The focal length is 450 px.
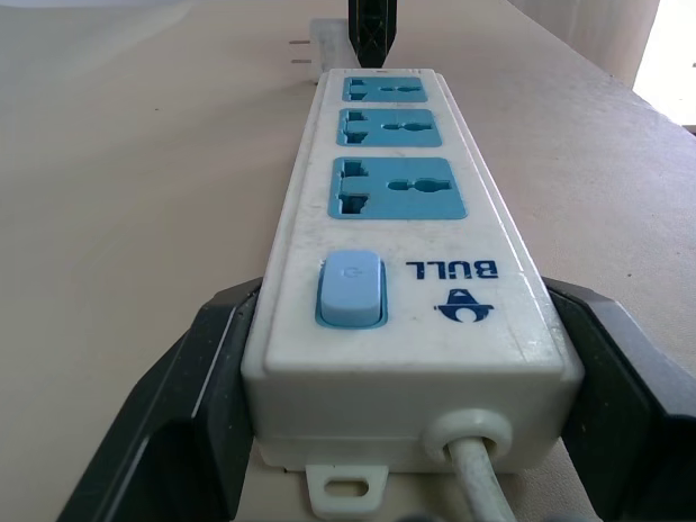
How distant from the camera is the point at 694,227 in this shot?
0.521ft

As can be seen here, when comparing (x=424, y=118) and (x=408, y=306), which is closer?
(x=408, y=306)

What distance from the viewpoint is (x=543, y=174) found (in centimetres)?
19.5

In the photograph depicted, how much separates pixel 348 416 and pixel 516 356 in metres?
0.031

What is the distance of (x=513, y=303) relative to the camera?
0.082 m

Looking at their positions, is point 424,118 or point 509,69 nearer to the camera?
point 424,118

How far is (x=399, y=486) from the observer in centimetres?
9.0

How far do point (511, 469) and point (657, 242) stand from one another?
11.1 centimetres

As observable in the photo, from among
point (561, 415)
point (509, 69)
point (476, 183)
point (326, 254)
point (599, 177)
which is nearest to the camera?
point (561, 415)

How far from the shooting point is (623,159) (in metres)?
0.204

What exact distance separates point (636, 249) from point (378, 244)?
0.105m

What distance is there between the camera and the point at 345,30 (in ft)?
0.874

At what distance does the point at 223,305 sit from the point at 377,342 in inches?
1.15

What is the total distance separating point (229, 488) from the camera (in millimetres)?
68

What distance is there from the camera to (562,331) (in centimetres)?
7.7

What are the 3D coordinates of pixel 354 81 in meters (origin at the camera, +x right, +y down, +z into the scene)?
(0.003, -0.082, 0.201)

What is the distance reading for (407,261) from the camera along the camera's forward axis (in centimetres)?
9.3

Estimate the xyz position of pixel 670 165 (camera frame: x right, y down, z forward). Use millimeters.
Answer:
(147, -43, 197)

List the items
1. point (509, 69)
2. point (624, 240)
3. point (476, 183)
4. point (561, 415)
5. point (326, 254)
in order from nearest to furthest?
point (561, 415) → point (326, 254) → point (476, 183) → point (624, 240) → point (509, 69)

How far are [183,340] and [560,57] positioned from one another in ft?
1.173

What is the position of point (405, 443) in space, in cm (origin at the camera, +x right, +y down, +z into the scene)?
(1.1, 3.4, 8.2)

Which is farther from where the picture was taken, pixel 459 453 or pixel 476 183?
pixel 476 183

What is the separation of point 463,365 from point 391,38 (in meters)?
0.237
